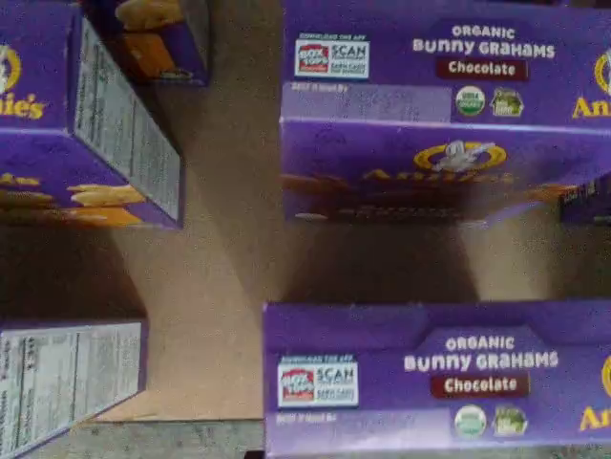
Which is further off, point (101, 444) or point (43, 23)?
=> Farther: point (101, 444)
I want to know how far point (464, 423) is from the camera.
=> Depth: 18 cm.
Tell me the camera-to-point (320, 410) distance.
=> Maybe 18 cm.
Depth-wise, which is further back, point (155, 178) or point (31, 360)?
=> Point (155, 178) is further away.
